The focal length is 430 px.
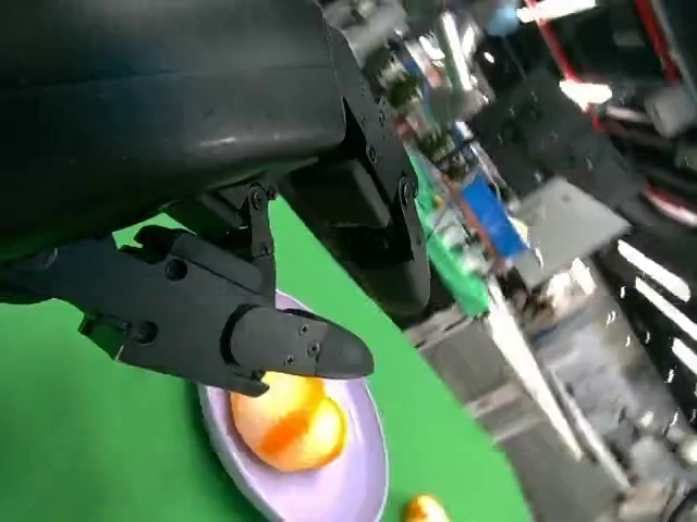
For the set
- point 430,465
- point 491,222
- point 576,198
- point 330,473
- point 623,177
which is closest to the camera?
point 330,473

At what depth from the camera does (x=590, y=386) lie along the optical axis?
4062mm

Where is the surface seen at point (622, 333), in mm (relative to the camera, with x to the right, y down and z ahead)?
(2536, 672, 4022)

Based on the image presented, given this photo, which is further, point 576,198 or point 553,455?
point 553,455

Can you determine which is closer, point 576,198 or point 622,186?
point 576,198

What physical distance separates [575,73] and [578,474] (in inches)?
142.33

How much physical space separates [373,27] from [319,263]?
144.0 centimetres

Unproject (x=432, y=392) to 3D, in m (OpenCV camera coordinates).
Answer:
(0.118, 0.195, 0.642)

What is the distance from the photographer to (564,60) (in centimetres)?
411.6

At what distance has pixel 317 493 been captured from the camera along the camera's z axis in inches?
11.90

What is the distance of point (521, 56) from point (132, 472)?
4.97 metres

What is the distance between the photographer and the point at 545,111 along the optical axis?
2201 mm

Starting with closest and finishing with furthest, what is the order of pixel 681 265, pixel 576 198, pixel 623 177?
pixel 576 198 < pixel 623 177 < pixel 681 265

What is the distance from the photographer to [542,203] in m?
1.57

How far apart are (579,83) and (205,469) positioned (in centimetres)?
479.4

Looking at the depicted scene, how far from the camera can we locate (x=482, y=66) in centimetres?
442.0

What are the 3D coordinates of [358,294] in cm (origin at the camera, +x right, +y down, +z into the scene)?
(0.7, 4.7, 63.5)

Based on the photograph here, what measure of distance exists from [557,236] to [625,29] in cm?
317.7

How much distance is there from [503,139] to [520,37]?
8.810 feet

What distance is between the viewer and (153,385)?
24.6 cm

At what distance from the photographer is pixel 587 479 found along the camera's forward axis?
2.18 metres

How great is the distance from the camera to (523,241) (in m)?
1.15
